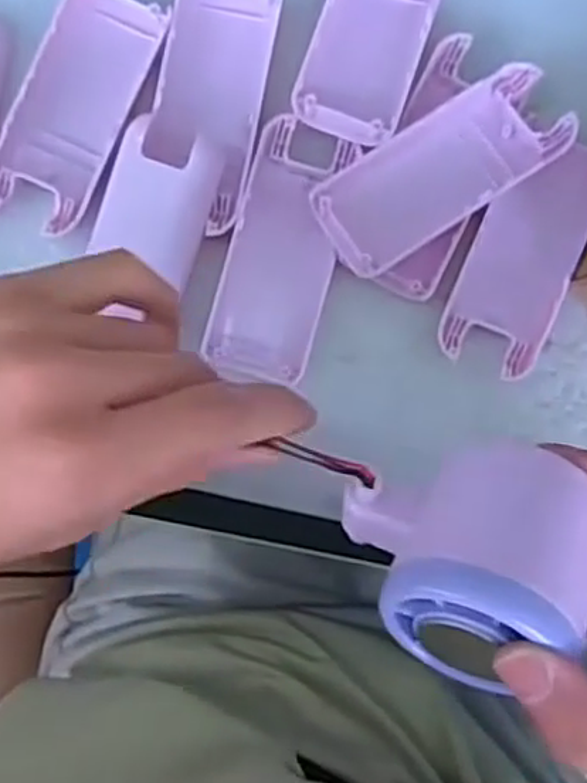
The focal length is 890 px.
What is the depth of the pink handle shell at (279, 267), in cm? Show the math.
Endpoints: (316, 130), (246, 378)
Actual size ~ 10.7 cm
Size in the image = sqrt((316 - 246)**2 + (378 - 130)**2) = 258 px
Depth = focal length * actual size / size in the image = 890 * 10.7 / 258 = 36.9 cm
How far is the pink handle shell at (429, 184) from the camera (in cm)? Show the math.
Endpoints: (346, 266), (575, 113)
Actual size ~ 11.1 cm
Size in the image = sqrt((575 - 346)**2 + (266 - 113)**2) = 275 px
Depth = focal length * actual size / size in the image = 890 * 11.1 / 275 = 35.9 cm
